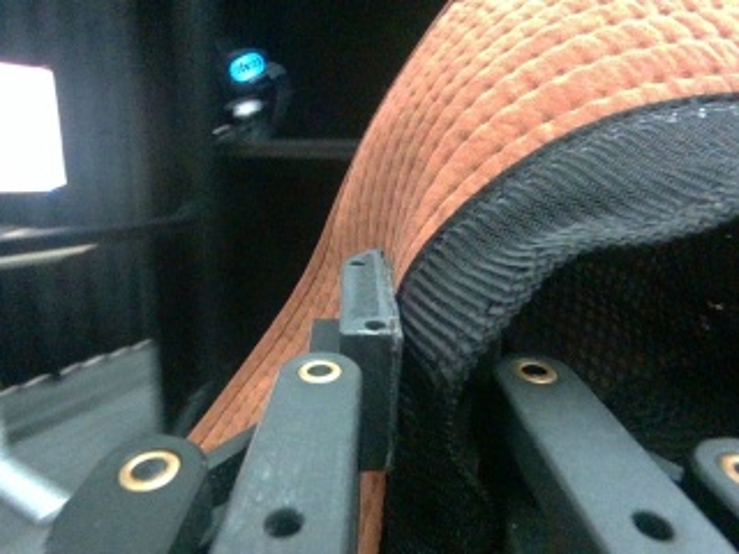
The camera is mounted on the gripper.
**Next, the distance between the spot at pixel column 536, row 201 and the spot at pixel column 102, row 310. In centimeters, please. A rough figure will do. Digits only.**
248

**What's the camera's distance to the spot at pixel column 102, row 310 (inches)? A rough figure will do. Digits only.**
87

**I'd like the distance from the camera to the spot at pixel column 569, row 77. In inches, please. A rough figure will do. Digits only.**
3

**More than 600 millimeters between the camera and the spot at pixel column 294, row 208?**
Yes

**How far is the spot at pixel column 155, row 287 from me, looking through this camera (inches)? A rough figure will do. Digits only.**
52

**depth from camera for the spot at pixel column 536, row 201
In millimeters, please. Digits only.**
77

